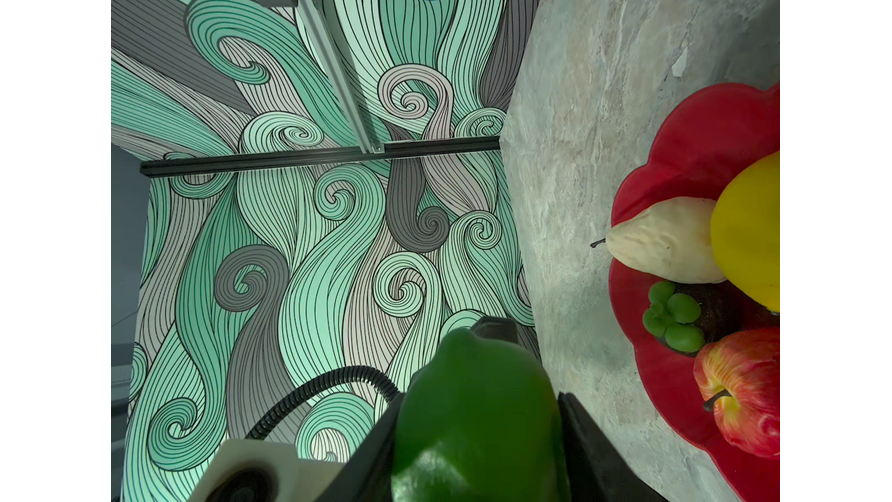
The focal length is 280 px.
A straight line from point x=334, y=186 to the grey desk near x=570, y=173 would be 667 millimetres long.
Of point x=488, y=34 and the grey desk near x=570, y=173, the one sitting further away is point x=488, y=34.
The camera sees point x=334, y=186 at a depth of 854 millimetres.
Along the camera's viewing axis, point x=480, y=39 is 568 millimetres out.
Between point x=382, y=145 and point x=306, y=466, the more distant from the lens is point x=382, y=145.
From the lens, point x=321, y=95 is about 679 millimetres away.
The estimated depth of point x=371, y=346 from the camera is 762 millimetres.
